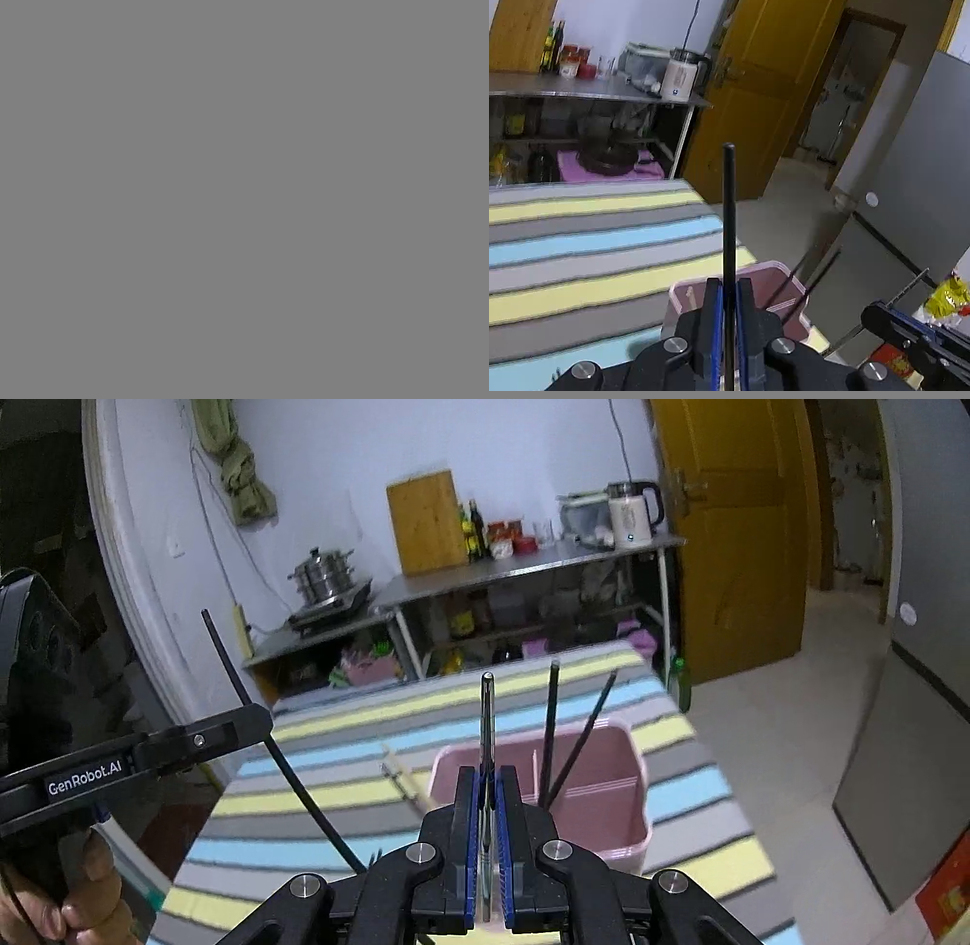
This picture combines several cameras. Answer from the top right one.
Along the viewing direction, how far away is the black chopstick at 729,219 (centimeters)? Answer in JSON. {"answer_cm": 11.4}
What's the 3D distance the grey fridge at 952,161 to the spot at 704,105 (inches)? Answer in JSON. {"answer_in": 44.3}
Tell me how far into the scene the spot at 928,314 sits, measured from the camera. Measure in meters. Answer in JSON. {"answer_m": 1.055}
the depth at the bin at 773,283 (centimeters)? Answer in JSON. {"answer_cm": 35.0}
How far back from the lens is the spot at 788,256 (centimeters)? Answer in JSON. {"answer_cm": 187.2}
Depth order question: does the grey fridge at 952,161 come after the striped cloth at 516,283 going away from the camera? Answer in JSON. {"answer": true}
